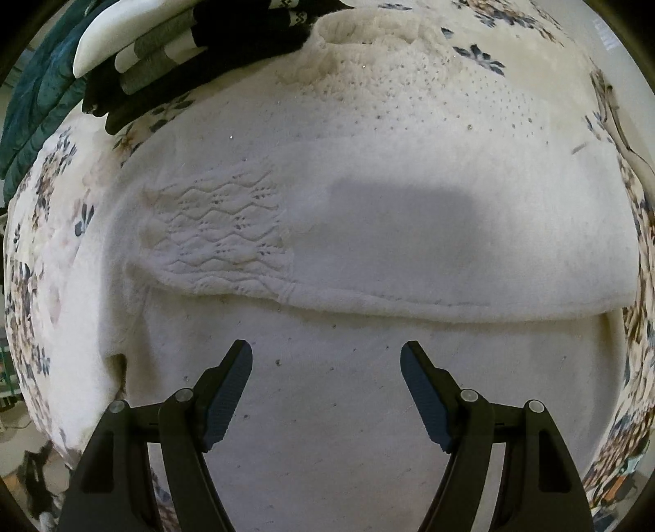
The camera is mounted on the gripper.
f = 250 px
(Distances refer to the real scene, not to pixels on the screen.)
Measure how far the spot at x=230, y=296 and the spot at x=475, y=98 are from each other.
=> 0.250 meters
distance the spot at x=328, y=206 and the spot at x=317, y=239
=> 0.021 meters
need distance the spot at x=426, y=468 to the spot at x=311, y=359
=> 0.117 meters
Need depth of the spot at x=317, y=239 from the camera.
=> 0.147 meters
